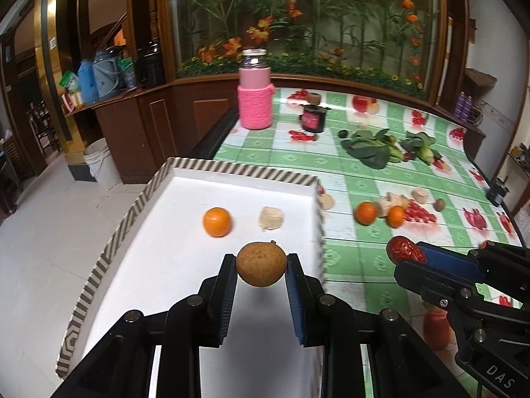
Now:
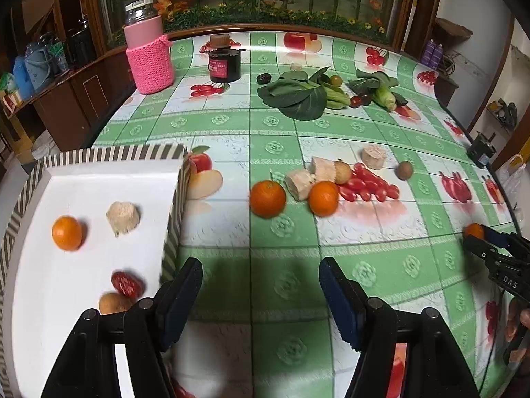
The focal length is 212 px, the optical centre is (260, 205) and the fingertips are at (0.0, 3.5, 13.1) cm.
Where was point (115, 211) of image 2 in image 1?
[267, 212]
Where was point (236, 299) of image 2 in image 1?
[353, 269]
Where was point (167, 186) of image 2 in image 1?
[301, 203]
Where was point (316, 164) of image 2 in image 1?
[391, 196]
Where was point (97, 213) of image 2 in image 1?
[240, 212]
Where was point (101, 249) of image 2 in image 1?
[249, 238]
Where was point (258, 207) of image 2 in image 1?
[363, 217]
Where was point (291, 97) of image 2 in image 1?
[367, 151]
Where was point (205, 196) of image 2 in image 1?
[325, 209]
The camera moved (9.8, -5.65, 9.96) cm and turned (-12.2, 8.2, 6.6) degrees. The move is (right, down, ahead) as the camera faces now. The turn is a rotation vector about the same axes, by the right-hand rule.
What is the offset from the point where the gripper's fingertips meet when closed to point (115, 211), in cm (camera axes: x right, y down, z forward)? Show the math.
Match in image 1: (267, 212)
Lens distortion: too large to triangulate
Depth by eye: about 15.5 cm
Right of the camera: about -12.7 cm
Down from the camera: about 0.5 cm
From the fingertips = (right, down, depth) - fingertips = (-12.7, 0.5, 15.5) - (0.0, 3.5, 13.1) = (-12.7, -3.0, 2.4) cm
Would the fingertips close on that exact spot? no
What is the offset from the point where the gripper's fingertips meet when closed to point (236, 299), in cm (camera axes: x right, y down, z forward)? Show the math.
Match in image 1: (353, 269)
Lens distortion: large, but it mostly cancels out here
Without the rotation = (353, 269) rotated by (12.2, -8.2, -6.6) degrees = (320, 212)
Disparity in y = 212 - 299 = -87 px
Pixels from centre = 212 - 205 = 7 px
Depth = (focal length * move down - pixels from centre * move ahead) / disparity = (212 * (-5.65) - 7 * 9.96) / (-87) = (-1197.8 - 69.72) / (-87) = -1267.52 / (-87) = 14.6 cm
Right of the camera: about -1.7 cm
Down from the camera: about 7.0 cm
From the fingertips = (right, down, depth) - fingertips = (-1.7, 7.0, 14.6) - (0.0, 3.5, 13.1) = (-1.7, 3.5, 1.5) cm
Would the fingertips close on that exact spot? no
